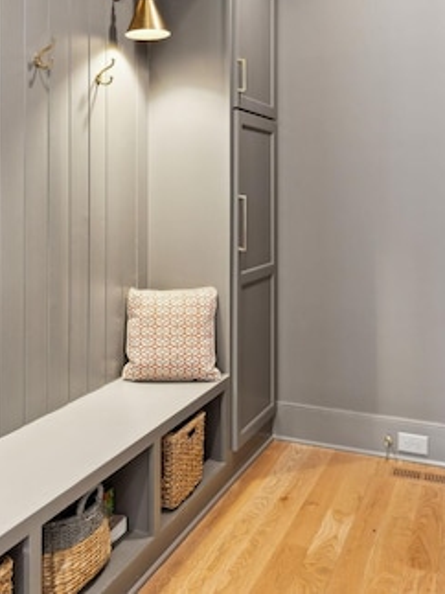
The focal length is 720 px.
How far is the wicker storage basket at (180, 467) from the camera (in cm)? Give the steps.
Edges: (204, 412), (165, 510)
Physical size ≈ 36.5 cm
Size in the image = sqrt((204 - 165)^2 + (510 - 412)^2) = 105 px
Depth = focal length * physical size / size in the image = 720 * 36.5 / 105 = 250.3 cm
